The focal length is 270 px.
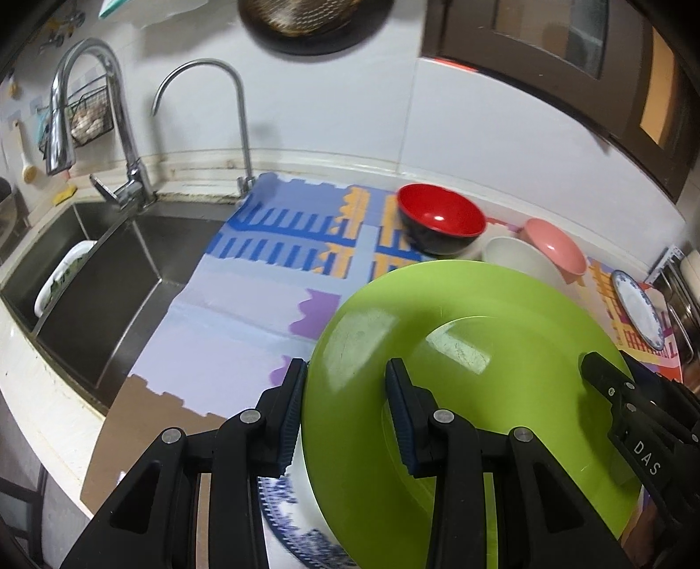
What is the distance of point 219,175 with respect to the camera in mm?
437

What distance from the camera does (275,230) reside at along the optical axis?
0.346 metres

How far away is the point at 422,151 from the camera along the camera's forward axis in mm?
376

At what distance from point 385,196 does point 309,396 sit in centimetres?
36.8

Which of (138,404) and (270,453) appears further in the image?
(138,404)

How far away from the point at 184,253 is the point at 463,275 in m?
0.346

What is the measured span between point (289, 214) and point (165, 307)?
21.0cm

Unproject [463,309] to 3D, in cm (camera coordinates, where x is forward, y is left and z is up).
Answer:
(14.6, -6.5, -1.4)

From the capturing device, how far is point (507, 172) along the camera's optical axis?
361 mm

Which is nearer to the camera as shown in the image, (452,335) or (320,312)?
(452,335)

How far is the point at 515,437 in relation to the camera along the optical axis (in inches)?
2.43

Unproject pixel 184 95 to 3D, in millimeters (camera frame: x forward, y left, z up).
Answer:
(332, 296, 348)

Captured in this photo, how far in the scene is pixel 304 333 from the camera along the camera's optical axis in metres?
0.246

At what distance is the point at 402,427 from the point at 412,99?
1.313 ft

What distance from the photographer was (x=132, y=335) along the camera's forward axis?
22.8 cm

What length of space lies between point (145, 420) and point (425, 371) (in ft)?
0.767

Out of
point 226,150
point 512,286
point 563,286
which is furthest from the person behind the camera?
point 226,150

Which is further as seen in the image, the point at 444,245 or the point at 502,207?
the point at 502,207

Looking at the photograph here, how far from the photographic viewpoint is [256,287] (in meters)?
0.280

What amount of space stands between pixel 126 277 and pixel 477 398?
1.397 feet

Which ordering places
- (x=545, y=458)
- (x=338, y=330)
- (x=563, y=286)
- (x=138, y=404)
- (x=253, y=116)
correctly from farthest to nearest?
1. (x=253, y=116)
2. (x=563, y=286)
3. (x=138, y=404)
4. (x=338, y=330)
5. (x=545, y=458)

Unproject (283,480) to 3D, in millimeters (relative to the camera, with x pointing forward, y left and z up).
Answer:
(155, 48, -142)

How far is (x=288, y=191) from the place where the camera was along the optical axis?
16.01 inches
